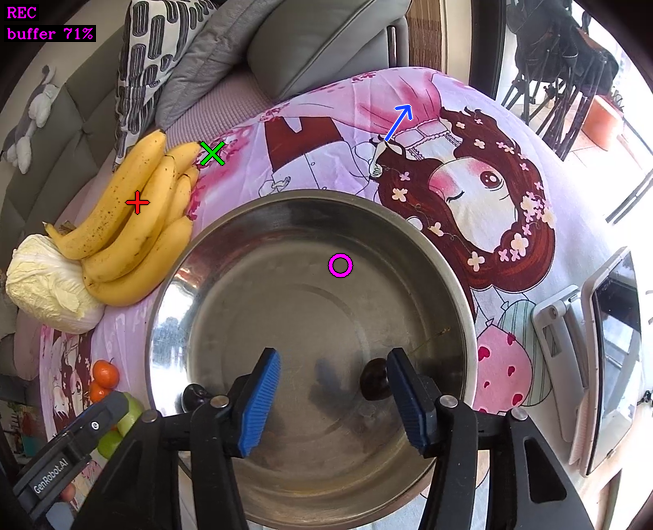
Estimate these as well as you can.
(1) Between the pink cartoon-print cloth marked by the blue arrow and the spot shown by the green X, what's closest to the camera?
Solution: The pink cartoon-print cloth marked by the blue arrow.
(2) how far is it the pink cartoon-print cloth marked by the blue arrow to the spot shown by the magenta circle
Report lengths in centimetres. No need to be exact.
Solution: 20 centimetres.
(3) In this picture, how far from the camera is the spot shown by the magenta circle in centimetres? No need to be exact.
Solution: 18 centimetres.
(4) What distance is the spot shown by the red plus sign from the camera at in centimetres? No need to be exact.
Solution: 19 centimetres.
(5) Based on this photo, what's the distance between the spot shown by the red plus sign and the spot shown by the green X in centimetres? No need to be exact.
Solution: 14 centimetres.
